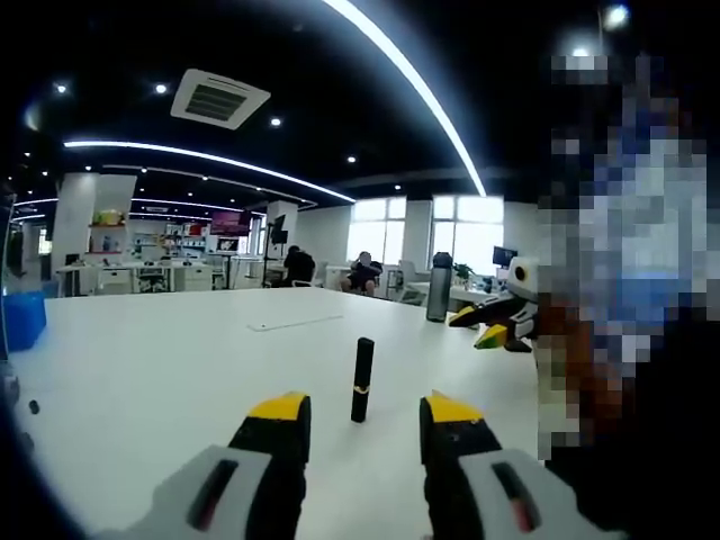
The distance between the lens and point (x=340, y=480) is 0.5 feet.
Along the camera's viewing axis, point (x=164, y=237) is 15.7 feet out.
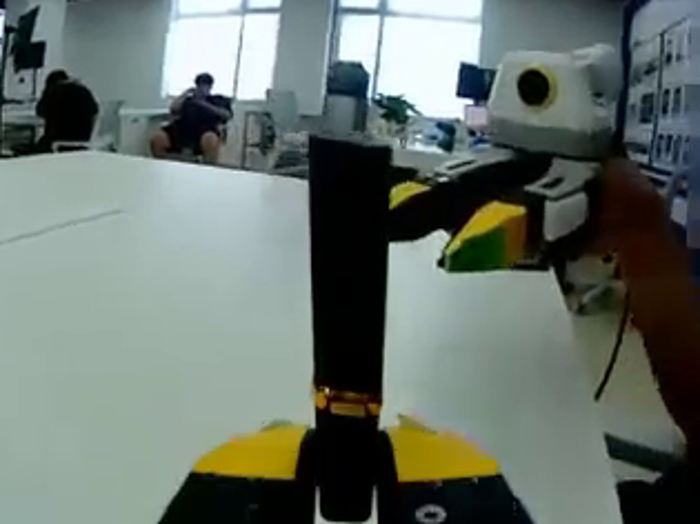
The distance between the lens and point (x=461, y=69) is 13.0 feet.
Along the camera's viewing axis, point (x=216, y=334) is 1.1 feet out.
